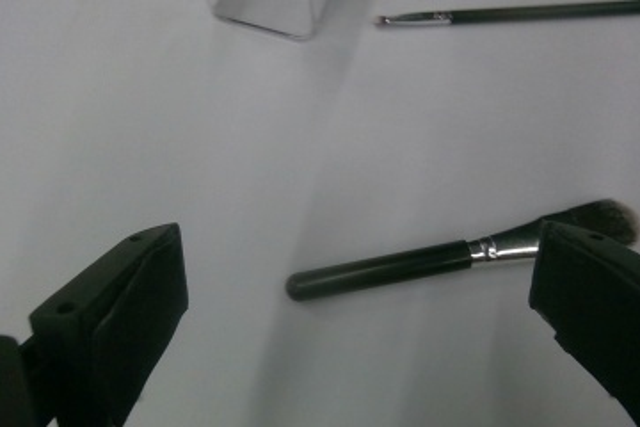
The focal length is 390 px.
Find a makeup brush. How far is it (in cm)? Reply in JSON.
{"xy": [605, 217], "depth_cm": 15.4}
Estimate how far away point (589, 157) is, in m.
0.161
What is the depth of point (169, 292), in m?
0.082
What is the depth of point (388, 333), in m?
0.153
